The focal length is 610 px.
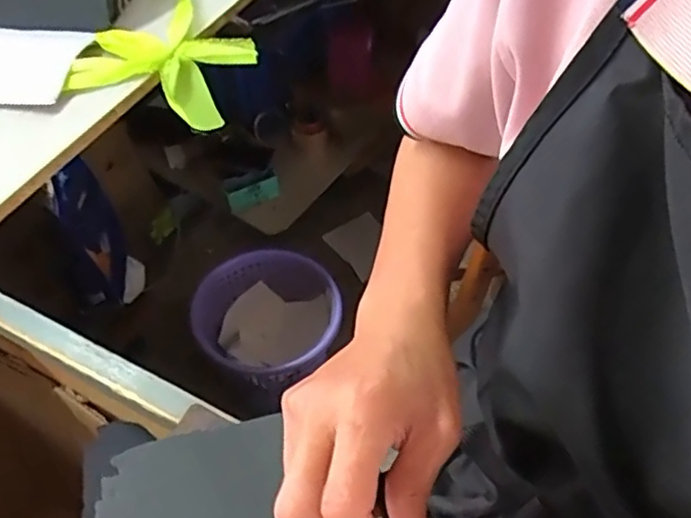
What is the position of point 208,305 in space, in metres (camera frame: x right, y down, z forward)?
(-0.269, 0.091, 1.202)

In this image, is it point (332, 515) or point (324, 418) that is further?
point (324, 418)

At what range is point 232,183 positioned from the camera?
140.4 cm

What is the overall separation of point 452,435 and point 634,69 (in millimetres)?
155

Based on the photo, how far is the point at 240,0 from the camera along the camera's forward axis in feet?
2.942

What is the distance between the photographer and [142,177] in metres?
1.528

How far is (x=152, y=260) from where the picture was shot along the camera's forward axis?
140.8cm

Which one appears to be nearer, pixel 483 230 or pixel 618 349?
pixel 618 349

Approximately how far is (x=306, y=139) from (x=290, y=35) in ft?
0.800

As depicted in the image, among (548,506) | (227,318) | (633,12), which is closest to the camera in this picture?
(633,12)

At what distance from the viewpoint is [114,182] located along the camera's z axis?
1.447 m

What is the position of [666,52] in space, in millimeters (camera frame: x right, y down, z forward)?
(98, -63, 187)

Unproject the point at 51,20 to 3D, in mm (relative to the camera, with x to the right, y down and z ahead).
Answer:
(-606, -492, 1258)

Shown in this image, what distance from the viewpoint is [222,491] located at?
0.445 meters

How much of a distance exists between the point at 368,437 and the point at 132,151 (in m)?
1.360

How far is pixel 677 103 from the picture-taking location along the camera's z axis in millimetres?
180

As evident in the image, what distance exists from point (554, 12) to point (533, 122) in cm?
5.6

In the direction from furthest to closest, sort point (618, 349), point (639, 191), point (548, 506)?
point (548, 506) → point (618, 349) → point (639, 191)

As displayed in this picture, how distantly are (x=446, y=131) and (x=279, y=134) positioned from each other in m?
1.217

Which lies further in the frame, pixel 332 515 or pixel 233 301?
pixel 233 301

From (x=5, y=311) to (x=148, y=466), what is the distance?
249 mm

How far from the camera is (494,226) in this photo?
269 mm

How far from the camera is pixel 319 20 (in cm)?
140.5
